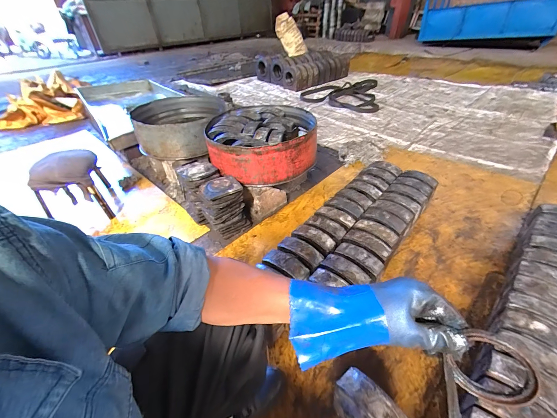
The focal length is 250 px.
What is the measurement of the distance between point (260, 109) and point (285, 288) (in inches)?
53.51

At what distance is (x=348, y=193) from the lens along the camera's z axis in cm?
118.8

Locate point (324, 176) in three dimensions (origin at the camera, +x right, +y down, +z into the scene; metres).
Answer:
(0.315, -0.222, 1.742)

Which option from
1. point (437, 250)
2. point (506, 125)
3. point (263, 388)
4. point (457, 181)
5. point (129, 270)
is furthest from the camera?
point (506, 125)

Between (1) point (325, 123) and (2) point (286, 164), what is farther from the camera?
(1) point (325, 123)

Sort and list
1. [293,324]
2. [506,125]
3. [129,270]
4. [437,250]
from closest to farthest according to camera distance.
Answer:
[129,270] < [293,324] < [437,250] < [506,125]

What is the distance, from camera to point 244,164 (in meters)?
1.176

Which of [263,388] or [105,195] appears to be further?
[105,195]

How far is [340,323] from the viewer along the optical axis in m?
0.326

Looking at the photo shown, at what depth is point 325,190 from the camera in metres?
1.579

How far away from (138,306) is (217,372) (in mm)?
225

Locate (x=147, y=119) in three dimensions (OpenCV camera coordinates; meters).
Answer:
(-0.865, -0.590, 1.662)

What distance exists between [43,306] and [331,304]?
1.004 feet

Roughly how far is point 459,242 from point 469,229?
0.120 m

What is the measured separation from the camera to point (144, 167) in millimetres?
1833

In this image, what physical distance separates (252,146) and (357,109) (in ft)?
6.347

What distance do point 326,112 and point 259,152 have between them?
1.800 m

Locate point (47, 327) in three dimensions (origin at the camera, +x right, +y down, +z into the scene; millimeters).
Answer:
(-200, 103, 219)

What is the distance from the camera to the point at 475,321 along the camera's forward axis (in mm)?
871

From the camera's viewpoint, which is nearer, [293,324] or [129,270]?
[129,270]

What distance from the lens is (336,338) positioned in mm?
325

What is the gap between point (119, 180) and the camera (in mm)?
1661

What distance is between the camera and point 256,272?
0.390 m
